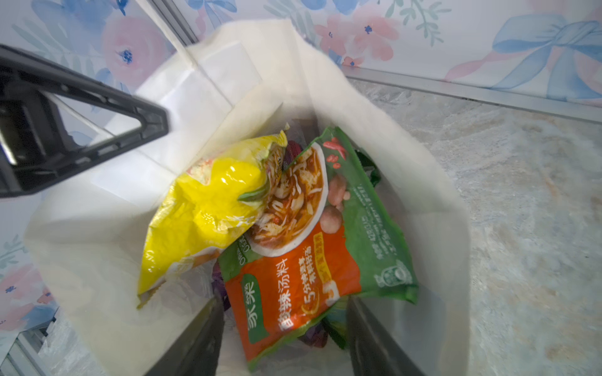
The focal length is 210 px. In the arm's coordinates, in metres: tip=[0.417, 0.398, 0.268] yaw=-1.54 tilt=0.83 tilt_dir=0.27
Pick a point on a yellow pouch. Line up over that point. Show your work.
Yellow pouch: pixel (218, 197)
Spot straight below the gripper: (299, 296)
Error right in the picture ≈ -0.040 m
Error up in the picture ≈ 0.053 m
Picture right, in the arm's axes = (cos(yaw), sin(yaw)) = (cos(-1.54), sin(-1.54)) = (0.031, -1.000)
Picture up, in the arm's axes = (-sin(yaw), cos(yaw)) = (1.000, 0.031)
Move = error right × picture right + error up × picture up = -0.040 × (0.031, -1.000) + 0.053 × (1.000, 0.031) = (0.052, 0.042) m
New position = tip + move = (0.417, 0.398) + (0.052, 0.042) = (0.469, 0.440) m
Length of the move = √(0.052² + 0.042²) = 0.067 m
Lined up before moving (within 0.02 m)? 0.067 ≥ 0.02, so no
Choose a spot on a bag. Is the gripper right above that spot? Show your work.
Bag: pixel (260, 81)
Spot straight below the gripper: (299, 296)
Error right in the picture ≈ -0.022 m
Error up in the picture ≈ 0.144 m
Picture right, in the arm's axes = (cos(yaw), sin(yaw)) = (cos(-1.54), sin(-1.54)) = (0.031, -1.000)
Picture up, in the arm's axes = (-sin(yaw), cos(yaw)) = (1.000, 0.031)
Move = error right × picture right + error up × picture up = -0.022 × (0.031, -1.000) + 0.144 × (1.000, 0.031) = (0.143, 0.026) m
New position = tip + move = (0.417, 0.398) + (0.143, 0.026) = (0.560, 0.424) m
Length of the move = √(0.143² + 0.026²) = 0.145 m
Lined up (within 0.02 m)? 0.145 ≥ 0.02, so no
